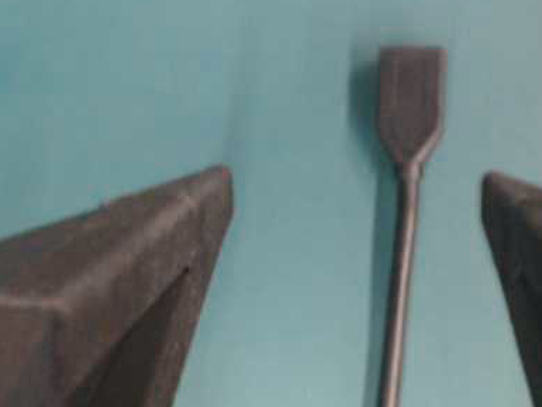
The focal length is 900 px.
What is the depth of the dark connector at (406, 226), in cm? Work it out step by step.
Physical span ≈ 9.3 cm
Edge pixels: (400, 398), (413, 46)
Span in the image = √((413 - 400)² + (398 - 46)²) = 352 px
Depth = focal length · physical span / span in the image = 900 · 9.3 / 352 = 23.8 cm
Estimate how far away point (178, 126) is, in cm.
24.3
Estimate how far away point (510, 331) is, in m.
0.240
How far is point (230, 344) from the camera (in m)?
0.235
